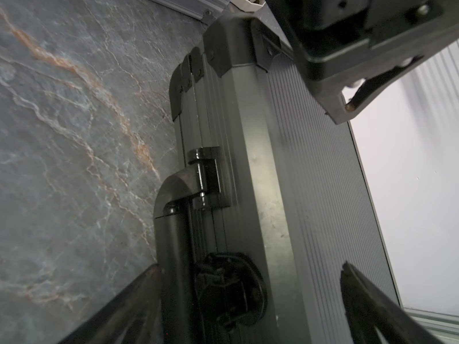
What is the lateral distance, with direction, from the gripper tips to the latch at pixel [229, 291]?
Left by 1.1cm
